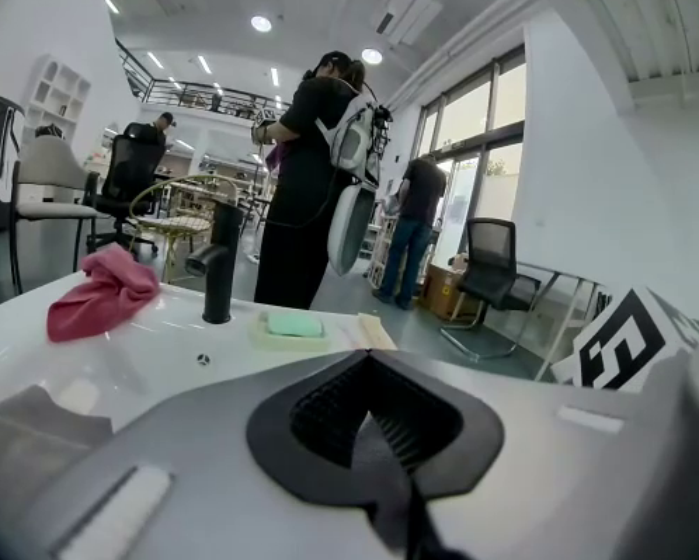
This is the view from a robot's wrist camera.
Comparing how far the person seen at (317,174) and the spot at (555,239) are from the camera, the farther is the spot at (555,239).
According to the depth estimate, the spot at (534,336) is 1.62 meters from the camera.
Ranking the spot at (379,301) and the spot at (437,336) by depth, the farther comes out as the spot at (379,301).
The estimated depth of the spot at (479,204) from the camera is 2.81 meters.
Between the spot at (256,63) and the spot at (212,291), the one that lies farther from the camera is the spot at (256,63).
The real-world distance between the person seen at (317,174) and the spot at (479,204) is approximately 3.10 meters.
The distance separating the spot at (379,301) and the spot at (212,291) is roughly 1.95 meters.
